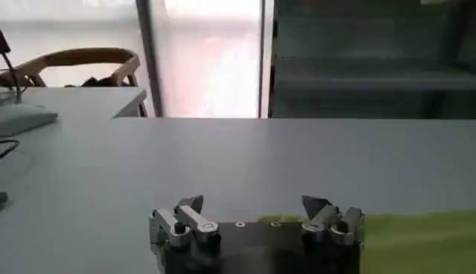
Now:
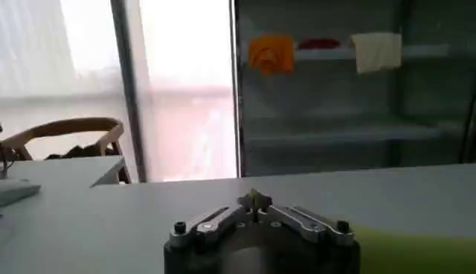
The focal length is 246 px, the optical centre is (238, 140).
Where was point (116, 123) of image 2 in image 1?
[131, 55]
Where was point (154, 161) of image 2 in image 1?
[171, 99]
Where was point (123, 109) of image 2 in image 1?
[138, 40]
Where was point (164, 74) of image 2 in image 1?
[183, 0]
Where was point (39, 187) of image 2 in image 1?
[55, 115]
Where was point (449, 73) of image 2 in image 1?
out of view
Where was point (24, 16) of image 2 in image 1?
out of view
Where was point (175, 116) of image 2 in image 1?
[193, 51]
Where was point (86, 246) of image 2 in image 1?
[112, 183]
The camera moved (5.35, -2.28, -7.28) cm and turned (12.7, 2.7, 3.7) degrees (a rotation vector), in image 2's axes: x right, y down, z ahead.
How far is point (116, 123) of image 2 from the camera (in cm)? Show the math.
Match in image 1: (131, 55)
Lens distortion: small
Corrected for the turn = (131, 55) rotated by (-12.7, -2.7, -3.7) degrees = (119, 119)
Shift in y = 119 - 123 = -4 px, too small to triangulate
Depth by eye: about 150.0 cm
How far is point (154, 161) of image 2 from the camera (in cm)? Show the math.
Match in image 1: (171, 99)
Lens distortion: small
Corrected for the turn = (171, 99) rotated by (-12.7, -2.7, -3.7) degrees = (158, 158)
Shift in x = 158 - 154 = 4 px, too small to triangulate
Depth by eye: about 172.6 cm
